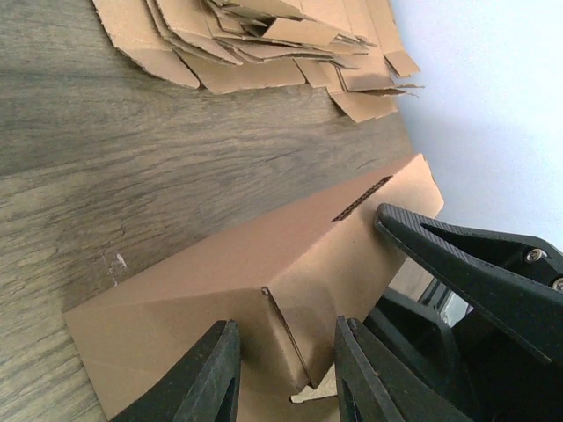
The paper box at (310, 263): still ahead of the fingertips after they advance 0.9 inches in the direction they face? Answer yes or no. No
Please give the horizontal and the vertical move that line up the jaws with the paper box. Shift 0.3 inches right and 0.7 inches up.
